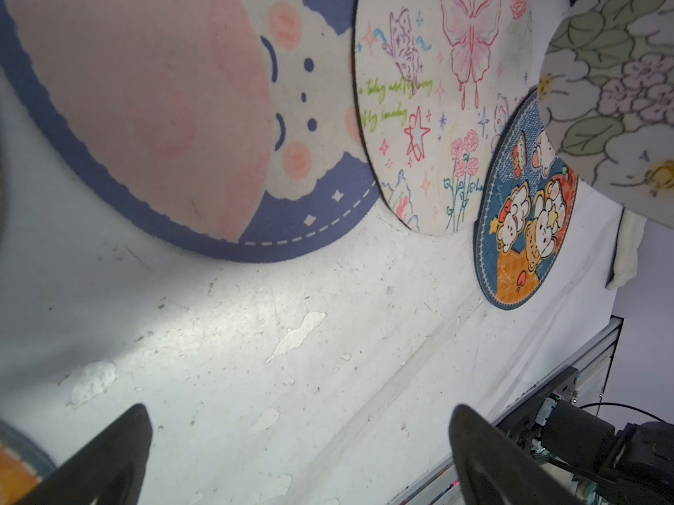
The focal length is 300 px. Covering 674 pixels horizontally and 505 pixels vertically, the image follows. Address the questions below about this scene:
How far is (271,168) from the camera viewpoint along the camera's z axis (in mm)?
128

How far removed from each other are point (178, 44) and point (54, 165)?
56mm

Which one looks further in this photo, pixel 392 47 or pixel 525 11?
pixel 525 11

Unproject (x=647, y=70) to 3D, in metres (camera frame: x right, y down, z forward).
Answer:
(0.157, -0.087, 0.170)

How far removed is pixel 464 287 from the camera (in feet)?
0.805

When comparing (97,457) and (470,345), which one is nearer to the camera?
(97,457)

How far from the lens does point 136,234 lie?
0.101m

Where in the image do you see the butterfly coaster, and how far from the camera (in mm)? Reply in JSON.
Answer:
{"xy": [433, 112], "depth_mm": 182}

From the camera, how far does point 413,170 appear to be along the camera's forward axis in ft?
0.593

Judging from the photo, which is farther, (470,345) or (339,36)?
(470,345)

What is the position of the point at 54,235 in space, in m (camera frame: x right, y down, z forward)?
(-0.092, -0.005, 0.087)

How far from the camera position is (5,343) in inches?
3.30

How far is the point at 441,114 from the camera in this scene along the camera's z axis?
187 mm

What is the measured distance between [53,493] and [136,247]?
0.227 ft

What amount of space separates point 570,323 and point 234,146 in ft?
1.572

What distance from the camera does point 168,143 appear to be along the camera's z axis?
102 millimetres

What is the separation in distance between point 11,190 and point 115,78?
0.045 metres

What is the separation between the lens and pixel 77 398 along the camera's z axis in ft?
0.326
